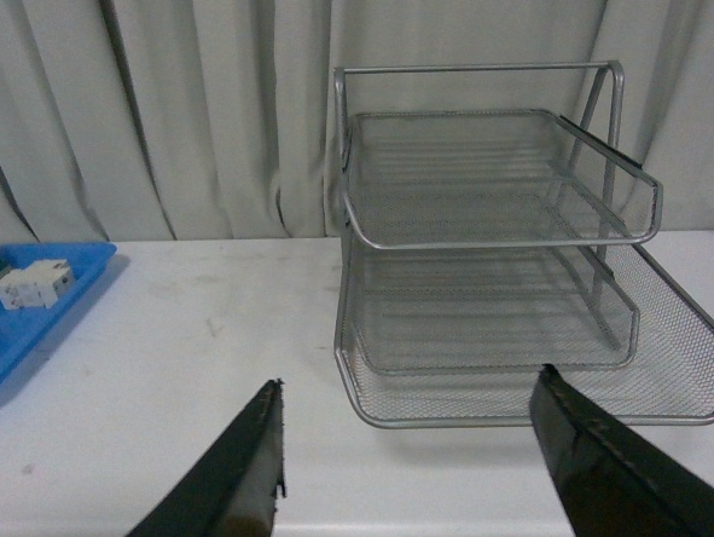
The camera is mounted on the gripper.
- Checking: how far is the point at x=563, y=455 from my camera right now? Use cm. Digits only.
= 8.7
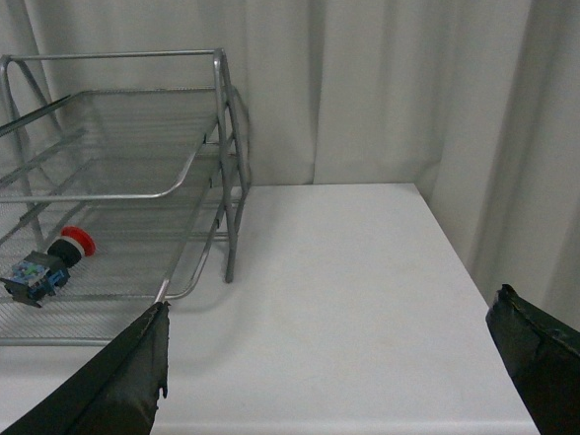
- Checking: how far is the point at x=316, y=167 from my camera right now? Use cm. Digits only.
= 73.4
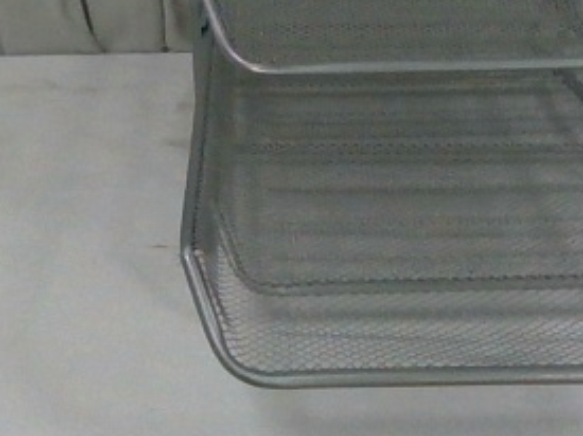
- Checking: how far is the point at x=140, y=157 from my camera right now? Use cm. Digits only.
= 60.8
